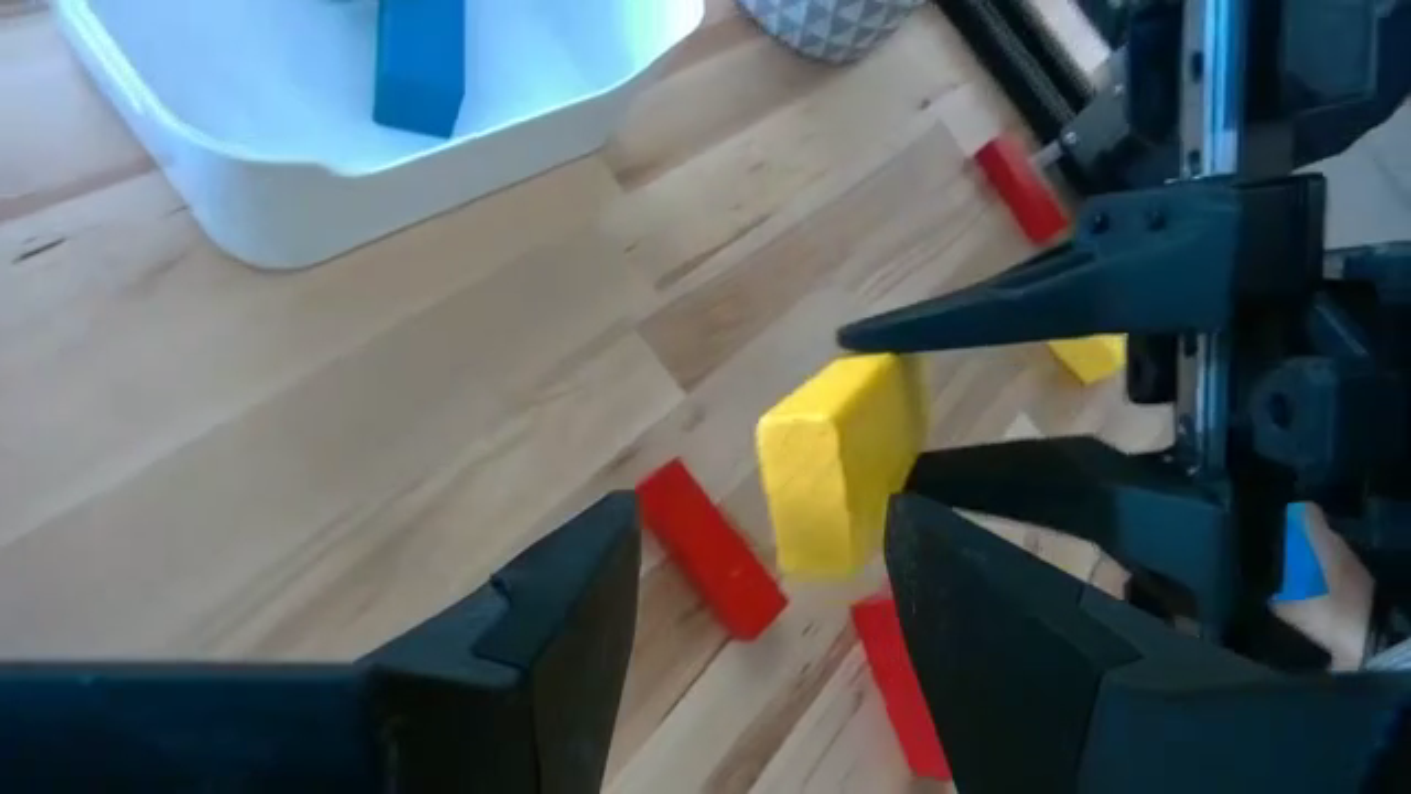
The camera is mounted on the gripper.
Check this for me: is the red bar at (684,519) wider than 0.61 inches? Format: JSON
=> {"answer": true}
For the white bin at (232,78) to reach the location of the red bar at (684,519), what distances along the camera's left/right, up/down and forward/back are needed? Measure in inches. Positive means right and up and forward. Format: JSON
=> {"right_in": 6.7, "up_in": -6.6, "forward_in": 0.7}
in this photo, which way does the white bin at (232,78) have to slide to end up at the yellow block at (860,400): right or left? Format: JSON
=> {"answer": "right"}
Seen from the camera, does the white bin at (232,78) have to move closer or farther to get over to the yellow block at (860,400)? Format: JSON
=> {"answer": "closer"}
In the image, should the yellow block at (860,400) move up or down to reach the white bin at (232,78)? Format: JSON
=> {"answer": "up"}
